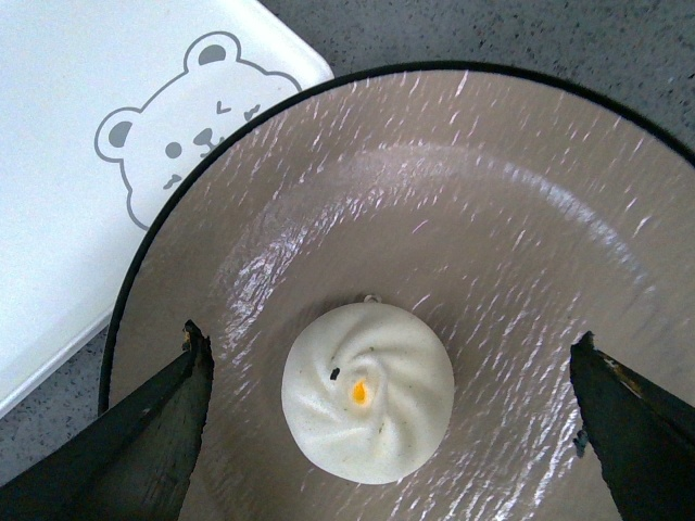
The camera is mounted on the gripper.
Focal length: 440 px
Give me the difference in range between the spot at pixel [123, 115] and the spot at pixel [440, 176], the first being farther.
Approximately 88 millimetres.
